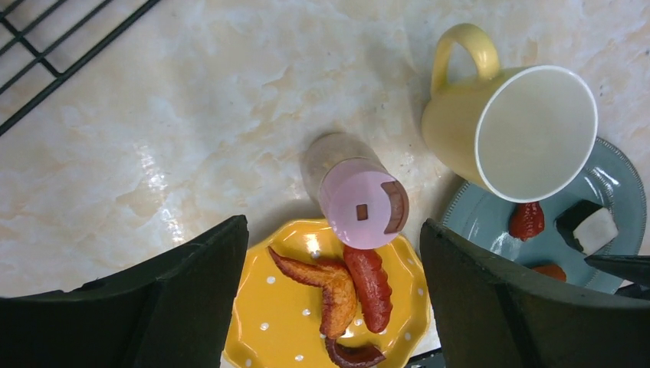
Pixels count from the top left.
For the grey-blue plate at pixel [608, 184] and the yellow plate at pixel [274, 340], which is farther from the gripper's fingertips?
the grey-blue plate

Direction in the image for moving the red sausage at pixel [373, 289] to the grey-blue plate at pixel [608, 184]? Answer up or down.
up

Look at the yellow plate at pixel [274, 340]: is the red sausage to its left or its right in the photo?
right

